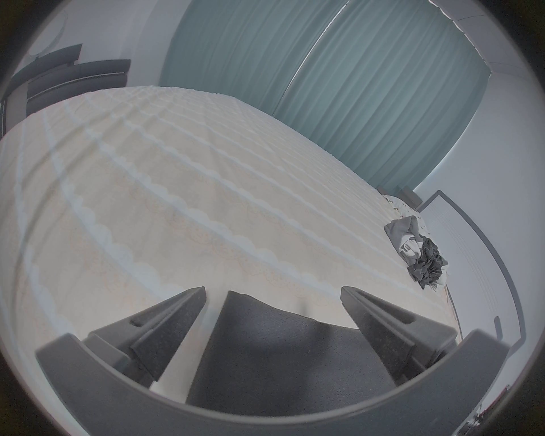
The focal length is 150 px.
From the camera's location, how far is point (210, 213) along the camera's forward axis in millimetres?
156

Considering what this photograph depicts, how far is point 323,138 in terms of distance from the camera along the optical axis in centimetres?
127.7

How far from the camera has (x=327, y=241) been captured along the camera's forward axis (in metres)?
0.229

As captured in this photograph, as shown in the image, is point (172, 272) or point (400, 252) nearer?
point (172, 272)

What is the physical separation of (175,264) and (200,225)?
0.157 feet

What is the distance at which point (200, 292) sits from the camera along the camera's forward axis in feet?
0.283

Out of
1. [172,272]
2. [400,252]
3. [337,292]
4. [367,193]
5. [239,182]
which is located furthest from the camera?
[367,193]

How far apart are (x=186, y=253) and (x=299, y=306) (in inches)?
4.64

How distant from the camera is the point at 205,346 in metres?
0.076

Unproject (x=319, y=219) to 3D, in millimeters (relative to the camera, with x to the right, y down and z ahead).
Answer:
(87, 3, 262)

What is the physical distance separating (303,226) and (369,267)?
163mm

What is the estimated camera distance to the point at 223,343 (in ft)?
0.246

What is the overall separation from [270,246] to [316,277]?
0.069 metres

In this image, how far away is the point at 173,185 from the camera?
154 mm

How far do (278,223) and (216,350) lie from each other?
157 mm

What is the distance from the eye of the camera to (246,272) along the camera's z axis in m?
0.132

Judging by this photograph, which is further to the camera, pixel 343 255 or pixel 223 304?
pixel 343 255

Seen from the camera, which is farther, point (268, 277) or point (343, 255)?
point (343, 255)

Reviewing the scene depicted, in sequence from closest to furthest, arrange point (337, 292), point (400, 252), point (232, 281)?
point (232, 281), point (337, 292), point (400, 252)

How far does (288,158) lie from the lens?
0.412m

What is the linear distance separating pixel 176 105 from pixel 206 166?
353 mm

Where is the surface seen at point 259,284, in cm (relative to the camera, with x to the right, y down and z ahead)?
(-1.1, 6.2, 13.0)

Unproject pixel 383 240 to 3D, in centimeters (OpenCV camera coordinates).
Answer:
(33.8, 6.8, 37.9)
